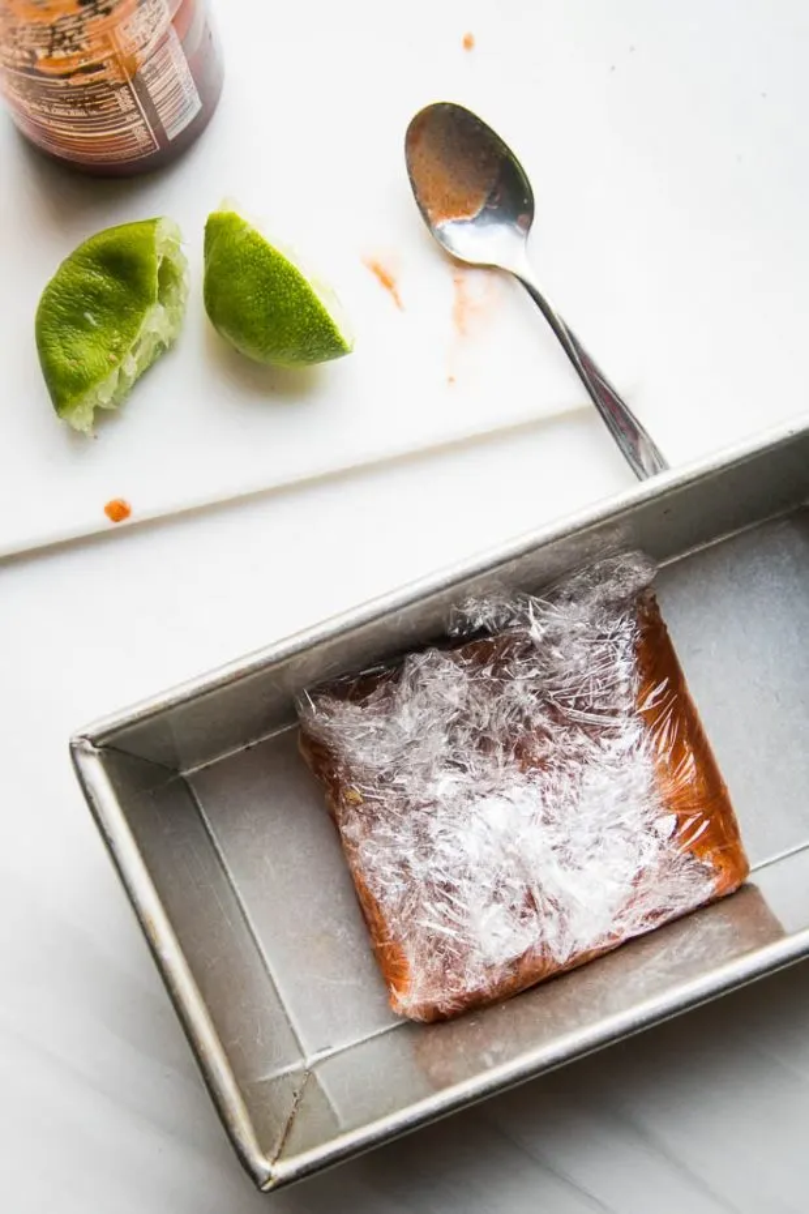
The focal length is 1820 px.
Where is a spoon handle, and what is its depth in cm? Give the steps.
Location: (603, 394)
Opposite edges: (519, 272), (655, 473)
Size in pixels = sqrt((655 - 519)**2 + (473 - 272)**2) = 243 px
Actual size ~ 7.1 cm
Distance from the camera = focal length * actual size / size in pixels = 1820 * 7.1 / 243 = 53.2 cm
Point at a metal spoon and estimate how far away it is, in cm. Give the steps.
Location: (499, 235)
Opposite edges: (420, 112), (653, 475)
Size in pixels = sqrt((653 - 420)**2 + (475 - 112)**2) = 431 px
Actual size ~ 12.8 cm
Distance from the camera = focal length * actual size / size in pixels = 1820 * 12.8 / 431 = 54.1 cm
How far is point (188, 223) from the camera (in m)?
0.55
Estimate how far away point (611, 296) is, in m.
0.54
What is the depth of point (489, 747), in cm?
50.7
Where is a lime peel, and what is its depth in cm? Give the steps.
Location: (110, 315)
Opposite edges: (60, 417), (162, 218)
Size in pixels = sqrt((162 - 60)**2 + (417 - 218)**2) = 224 px
Actual size ~ 6.4 cm
Distance from the camera = focal length * actual size / size in pixels = 1820 * 6.4 / 224 = 52.0 cm
